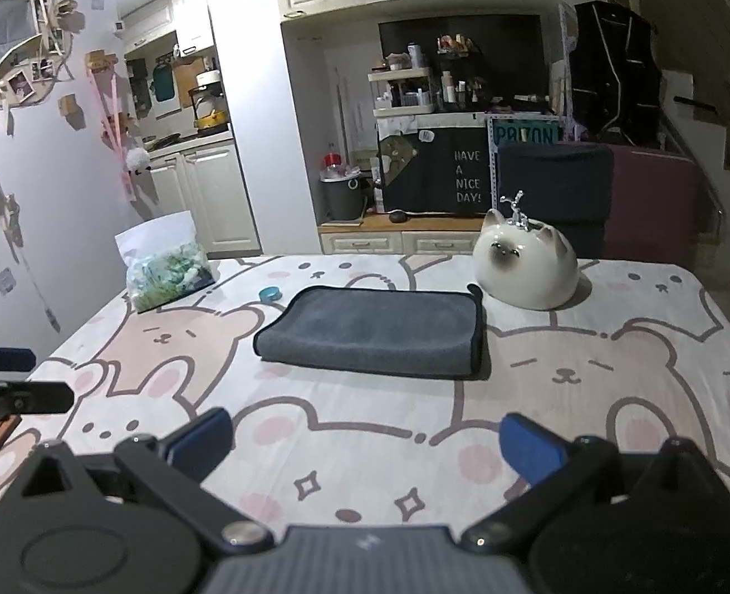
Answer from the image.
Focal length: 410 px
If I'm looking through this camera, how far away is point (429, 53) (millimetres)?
roughly 1987 millimetres
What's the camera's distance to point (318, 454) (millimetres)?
roughly 408 millimetres
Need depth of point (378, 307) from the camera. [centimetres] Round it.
roughly 62 centimetres
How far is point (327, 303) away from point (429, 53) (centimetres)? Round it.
roughly 195 centimetres
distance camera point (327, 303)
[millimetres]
roughly 651 millimetres
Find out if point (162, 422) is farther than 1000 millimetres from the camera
no
